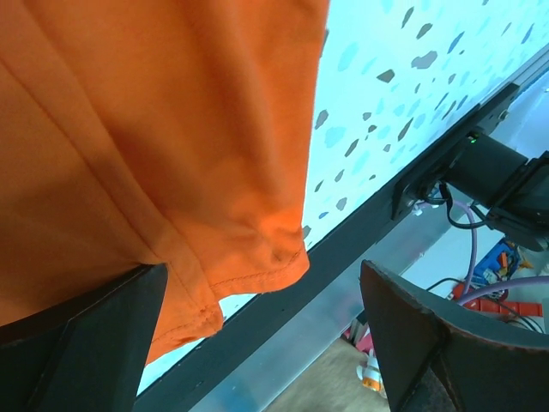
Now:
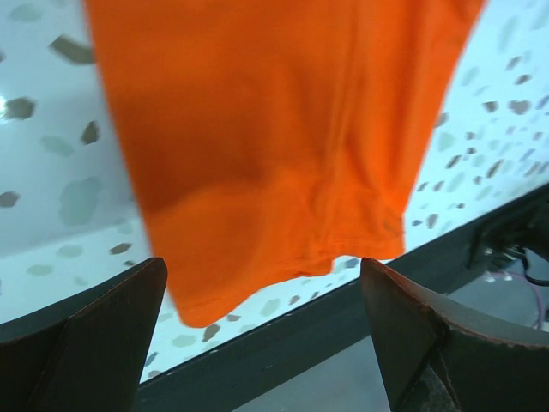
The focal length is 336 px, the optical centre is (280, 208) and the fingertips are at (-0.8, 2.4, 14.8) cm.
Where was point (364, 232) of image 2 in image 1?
[253, 270]
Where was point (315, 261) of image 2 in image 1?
[197, 324]
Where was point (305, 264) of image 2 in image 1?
[187, 331]
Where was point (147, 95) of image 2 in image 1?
out of view
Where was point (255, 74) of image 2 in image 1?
out of view
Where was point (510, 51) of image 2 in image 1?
[401, 6]
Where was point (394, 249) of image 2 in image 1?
[293, 273]
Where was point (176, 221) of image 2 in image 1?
out of view
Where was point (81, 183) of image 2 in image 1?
out of view
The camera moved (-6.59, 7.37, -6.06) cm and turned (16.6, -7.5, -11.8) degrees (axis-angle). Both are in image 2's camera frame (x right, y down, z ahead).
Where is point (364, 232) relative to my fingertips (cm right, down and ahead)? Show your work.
Match in image 1: (253, 270)
Lens distortion: small
With the camera's turn undone = (253, 270) rotated by (-16.6, 7.5, 11.8) degrees = (273, 375)
Parallax in y = 375 - 232 = 143 px
Pixels from centre = 375 - 208 = 167 px
Depth = (focal length × move down - pixels from centre × move ahead) / parallax = (336 × 7.37 - 167 × (-6.06)) / 143 = (2476.32 - (-1012.02)) / 143 = 3488.34 / 143 = 24.4 cm
Right of the camera = (x - centre x) × depth / focal length = (364 - 280) × 24.4 / 336 = 6.1 cm
Down from the camera = (y - centre y) × depth / focal length = (232 - 208) × 24.4 / 336 = 1.7 cm
Offset = (right, down, depth) - fingertips = (6.1, 1.7, 24.4) - (-0.8, 2.4, 14.8) = (6.9, -0.7, 9.6) cm
Would closing now pinch that exact spot? no
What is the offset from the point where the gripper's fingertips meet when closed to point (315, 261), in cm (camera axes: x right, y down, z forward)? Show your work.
Match in image 1: (197, 324)
Lens distortion: small
With the camera's turn undone = (197, 324) rotated by (-16.6, 7.5, 11.8) degrees = (198, 424)
Parallax in y = 424 - 261 = 163 px
Pixels from centre = 424 - 208 = 216 px
Depth = (focal length × move down - pixels from centre × move ahead) / parallax = (336 × 7.37 - 216 × (-6.06)) / 163 = (2476.32 - (-1308.96)) / 163 = 3785.28 / 163 = 23.2 cm
Right of the camera = (x - centre x) × depth / focal length = (315 - 280) × 23.2 / 336 = 2.4 cm
Down from the camera = (y - centre y) × depth / focal length = (261 - 208) × 23.2 / 336 = 3.7 cm
Offset = (right, down, depth) - fingertips = (2.4, 3.7, 23.2) - (-0.8, 2.4, 14.8) = (3.2, 1.3, 8.4) cm
Would closing now pinch that exact spot? no
